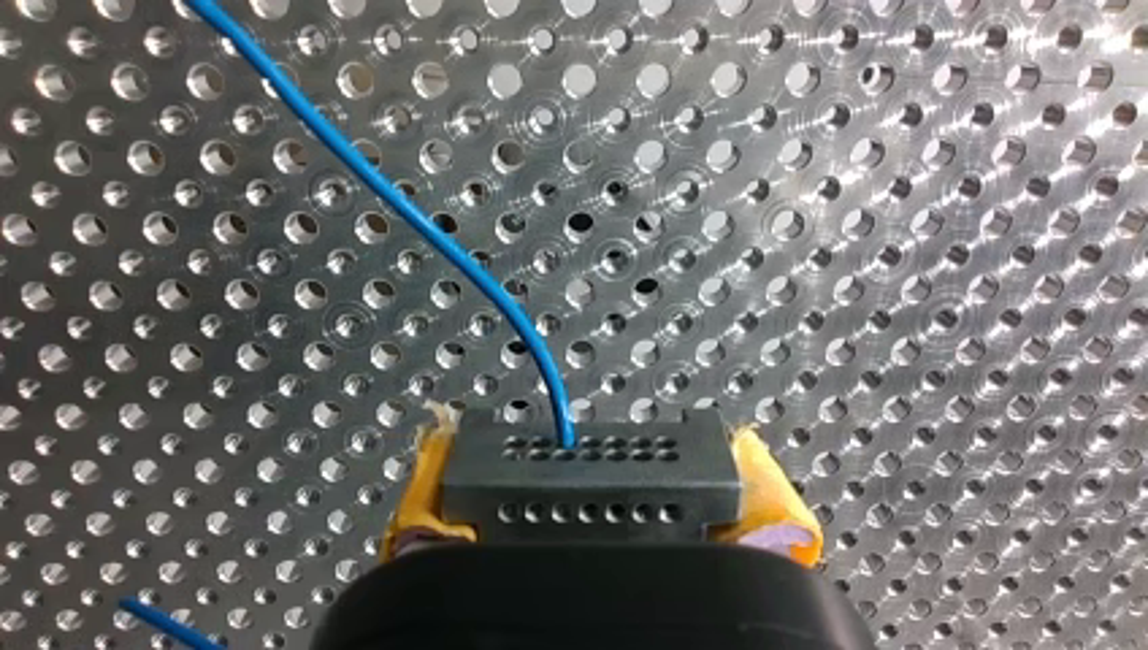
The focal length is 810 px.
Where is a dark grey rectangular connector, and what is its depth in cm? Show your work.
Pixel: (643, 486)
Endpoints: (444, 478), (737, 474)
Size in pixels = √((737 − 444)² + (478 − 474)²) = 293 px
Actual size ≈ 4.2 cm
Depth = focal length × actual size ÷ size in pixels = 810 × 4.2 ÷ 293 = 11.6 cm
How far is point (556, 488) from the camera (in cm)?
11.7
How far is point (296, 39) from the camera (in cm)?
21.5
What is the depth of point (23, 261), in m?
0.237
